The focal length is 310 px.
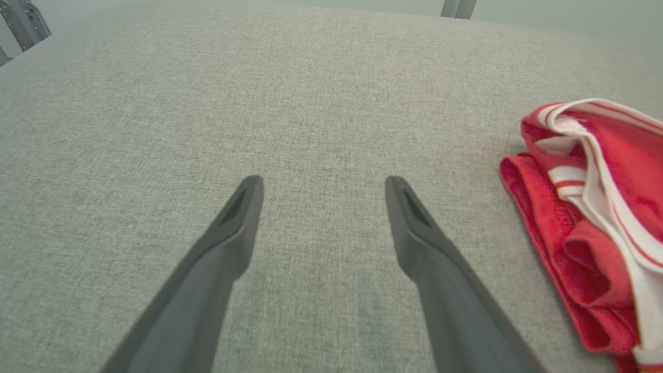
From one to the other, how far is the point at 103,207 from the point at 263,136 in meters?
0.093

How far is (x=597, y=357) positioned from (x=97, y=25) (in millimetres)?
471

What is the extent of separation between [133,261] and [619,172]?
225 mm

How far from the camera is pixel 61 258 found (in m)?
0.133

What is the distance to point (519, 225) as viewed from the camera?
15.9 centimetres

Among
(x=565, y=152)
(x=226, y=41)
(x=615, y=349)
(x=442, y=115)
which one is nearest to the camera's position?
(x=615, y=349)

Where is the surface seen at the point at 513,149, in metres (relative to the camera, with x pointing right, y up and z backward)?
(0.113, 0.023, -0.192)

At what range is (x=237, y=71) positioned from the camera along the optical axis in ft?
0.758

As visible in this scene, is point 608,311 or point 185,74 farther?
point 185,74

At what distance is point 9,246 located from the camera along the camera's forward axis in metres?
0.134

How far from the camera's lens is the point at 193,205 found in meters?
0.154

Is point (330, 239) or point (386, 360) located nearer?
point (386, 360)

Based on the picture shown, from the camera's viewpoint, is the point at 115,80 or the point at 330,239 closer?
the point at 330,239

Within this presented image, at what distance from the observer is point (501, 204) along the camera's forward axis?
0.166 meters

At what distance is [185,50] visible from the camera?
9.89 inches

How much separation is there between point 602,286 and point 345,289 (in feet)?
0.347

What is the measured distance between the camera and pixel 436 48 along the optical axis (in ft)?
0.907

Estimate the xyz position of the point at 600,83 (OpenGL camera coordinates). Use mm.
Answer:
(227, 87, -254)

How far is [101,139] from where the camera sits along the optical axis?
17.7 centimetres

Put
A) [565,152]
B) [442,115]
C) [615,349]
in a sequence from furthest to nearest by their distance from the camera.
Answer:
[442,115] → [565,152] → [615,349]

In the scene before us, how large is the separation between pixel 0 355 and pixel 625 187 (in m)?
0.271

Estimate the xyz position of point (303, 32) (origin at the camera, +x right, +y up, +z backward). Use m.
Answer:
(-0.026, 0.149, -0.285)

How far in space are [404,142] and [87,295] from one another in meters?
0.179
